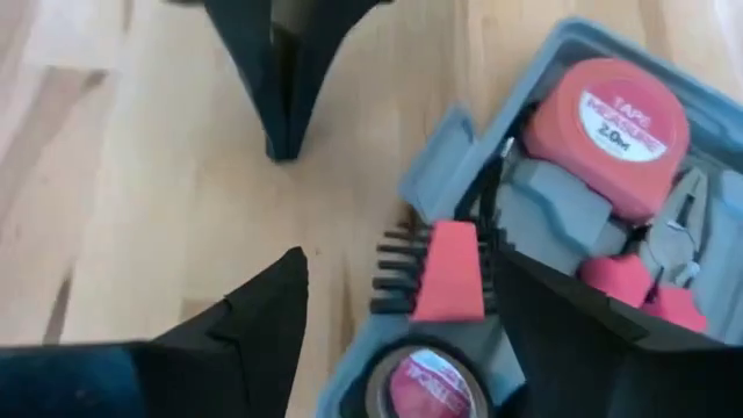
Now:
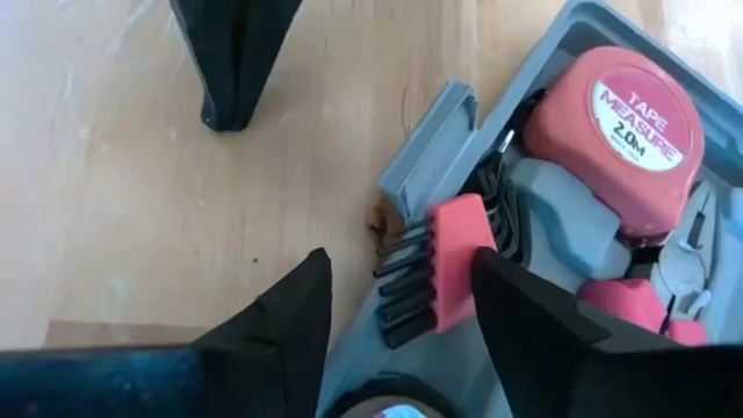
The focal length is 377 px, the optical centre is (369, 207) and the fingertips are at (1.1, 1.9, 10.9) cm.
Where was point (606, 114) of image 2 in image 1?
[592, 118]
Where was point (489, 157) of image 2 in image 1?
[492, 161]
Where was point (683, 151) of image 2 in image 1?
[666, 143]
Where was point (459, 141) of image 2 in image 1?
[460, 154]
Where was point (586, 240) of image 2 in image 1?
[580, 225]
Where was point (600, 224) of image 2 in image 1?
[593, 210]
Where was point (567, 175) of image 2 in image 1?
[561, 171]
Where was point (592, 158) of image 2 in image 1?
[580, 157]
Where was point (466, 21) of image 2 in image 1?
[473, 45]
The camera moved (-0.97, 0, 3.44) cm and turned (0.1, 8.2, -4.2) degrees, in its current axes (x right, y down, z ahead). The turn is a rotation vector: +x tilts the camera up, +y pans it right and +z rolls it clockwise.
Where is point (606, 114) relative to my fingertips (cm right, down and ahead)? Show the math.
Match in image 1: (592, 118)
Lens distortion: small
Corrected for the turn = (592, 118) rotated by (-0.1, -8.2, 4.2) degrees = (530, 138)
Shift in x = 530 - 606 = -76 px
Pixels from centre = 530 - 369 = 161 px
Depth = (focal length × move right - pixels from centre × move ahead) / shift = (377 × (-0.97) - 161 × 3.44) / (-76) = (-365.69 - 553.84) / (-76) = -919.53 / (-76) = 12.1 cm
Right of the camera = (x - centre x) × depth / focal length = (606 - 369) × 12.1 / 377 = 7.6 cm
Down from the camera = (y - centre y) × depth / focal length = (114 - 207) × 12.1 / 377 = -3.0 cm
Offset = (right, down, depth) - fingertips = (7.6, -3.0, 12.1) - (1.1, 1.9, 10.9) = (6.5, -4.9, 1.2) cm
If I closed now, would that point be between the fingertips? no
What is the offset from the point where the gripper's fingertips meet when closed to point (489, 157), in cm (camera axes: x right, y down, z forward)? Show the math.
Match in image 1: (492, 161)
Lens distortion: small
Corrected for the turn = (492, 161) rotated by (-0.1, -8.2, 4.2) degrees = (437, 170)
Shift in x = 437 - 489 = -52 px
Pixels from centre = 437 - 369 = 68 px
Depth = (focal length × move right - pixels from centre × move ahead) / shift = (377 × (-0.97) - 68 × 3.44) / (-52) = (-365.69 - 233.92) / (-52) = -599.61 / (-52) = 11.5 cm
Right of the camera = (x - centre x) × depth / focal length = (489 - 369) × 11.5 / 377 = 3.7 cm
Down from the camera = (y - centre y) × depth / focal length = (157 - 207) × 11.5 / 377 = -1.5 cm
Offset = (right, down, depth) - fingertips = (3.7, -1.5, 11.5) - (1.1, 1.9, 10.9) = (2.6, -3.4, 0.6) cm
If I closed now, would that point be between the fingertips? no
